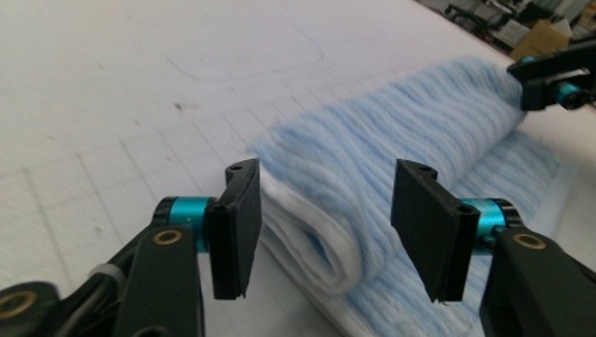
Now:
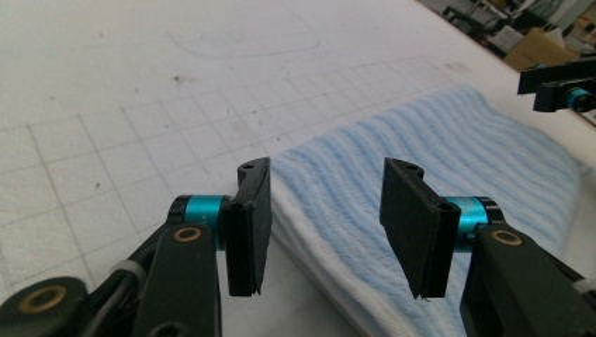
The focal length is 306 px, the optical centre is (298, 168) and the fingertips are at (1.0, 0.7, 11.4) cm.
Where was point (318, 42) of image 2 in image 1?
[322, 55]
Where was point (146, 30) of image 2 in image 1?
[146, 57]
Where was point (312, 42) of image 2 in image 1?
[316, 56]
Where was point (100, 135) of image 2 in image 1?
[100, 174]
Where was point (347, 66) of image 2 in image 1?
[354, 78]
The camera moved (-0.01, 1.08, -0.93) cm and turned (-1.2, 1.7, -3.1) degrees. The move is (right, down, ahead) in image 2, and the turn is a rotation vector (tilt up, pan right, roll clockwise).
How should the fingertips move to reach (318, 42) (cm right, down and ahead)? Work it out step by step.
In image 1: (322, 55)
Lens distortion: small
Corrected for the turn = (322, 55) rotated by (1.2, -1.7, 3.1) degrees = (319, 49)
Disparity in y = 49 - 42 = 7 px, too small to triangulate
Depth: about 29.5 cm
Right of the camera = (x - centre x) * depth / focal length = (318 - 298) * 29.5 / 306 = 1.9 cm
Down from the camera = (y - centre y) * depth / focal length = (42 - 168) * 29.5 / 306 = -12.1 cm
From the fingertips = (right, down, depth) - fingertips = (1.9, -12.1, 29.5) - (1.0, 0.7, 11.4) = (0.9, -12.8, 18.1) cm
Between the fingers? no
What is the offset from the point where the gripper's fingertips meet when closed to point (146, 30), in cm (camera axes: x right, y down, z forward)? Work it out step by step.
In image 1: (146, 57)
Lens distortion: small
Corrected for the turn = (146, 57) rotated by (1.2, -1.7, 3.1) degrees = (140, 39)
Disparity in y = 39 - 30 = 9 px, too small to triangulate
Depth: about 21.4 cm
Right of the camera: about -10.7 cm
Down from the camera: about -9.8 cm
From the fingertips = (right, down, depth) - fingertips = (-10.7, -9.8, 21.4) - (1.0, 0.7, 11.4) = (-11.7, -10.5, 10.0) cm
Between the fingers? no
